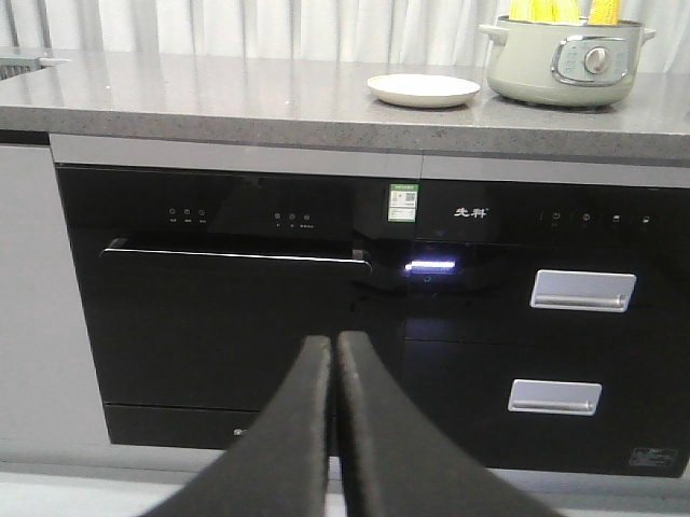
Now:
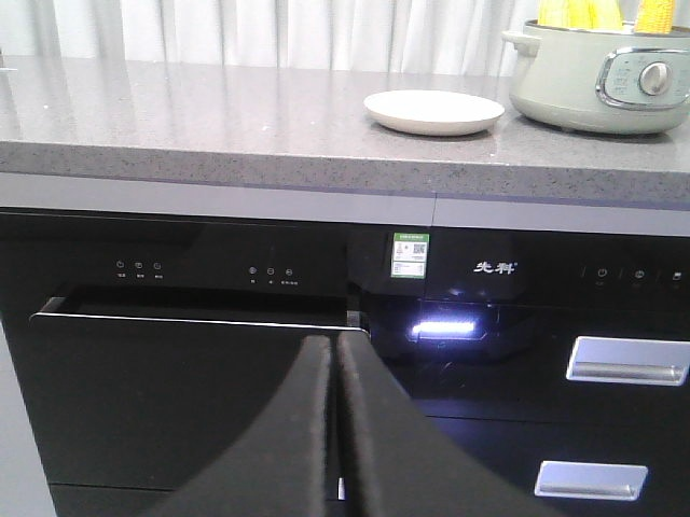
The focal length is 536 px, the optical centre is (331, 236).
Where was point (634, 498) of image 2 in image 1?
[592, 413]
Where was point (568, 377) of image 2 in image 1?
[532, 305]
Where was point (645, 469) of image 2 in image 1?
[599, 386]
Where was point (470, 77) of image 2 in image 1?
[459, 66]
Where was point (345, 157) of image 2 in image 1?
[351, 122]
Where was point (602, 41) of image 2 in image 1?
[558, 31]
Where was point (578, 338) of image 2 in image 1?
[539, 272]
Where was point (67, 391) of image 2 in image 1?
[125, 319]
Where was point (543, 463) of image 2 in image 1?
[515, 381]
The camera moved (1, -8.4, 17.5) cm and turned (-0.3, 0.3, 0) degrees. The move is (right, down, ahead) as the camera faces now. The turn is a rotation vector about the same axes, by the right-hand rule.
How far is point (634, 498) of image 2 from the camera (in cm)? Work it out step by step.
In image 1: (592, 413)
Lens distortion: small
With the camera's turn undone = (592, 413) rotated by (0.3, -0.3, 0) degrees = (588, 409)
Disparity in y = 409 - 498 = -89 px
Pixels from centre = 409 - 236 = 173 px
Depth = (focal length * move down - pixels from centre * move ahead) / disparity = (536 * (-8.4) - 173 * 17.5) / (-89) = (-4502.4 - 3027.5) / (-89) = -7529.9 / (-89) = 84.6 cm
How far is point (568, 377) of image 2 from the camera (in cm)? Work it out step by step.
In image 1: (532, 305)
Lens distortion: small
With the camera's turn undone = (532, 305) rotated by (0.3, -0.3, 0) degrees = (529, 302)
Disparity in y = 302 - 377 = -75 px
Pixels from centre = 302 - 236 = 66 px
Depth = (focal length * move down - pixels from centre * move ahead) / disparity = (536 * (-8.4) - 66 * 17.5) / (-75) = (-4502.4 - 1155) / (-75) = -5657.4 / (-75) = 75.4 cm
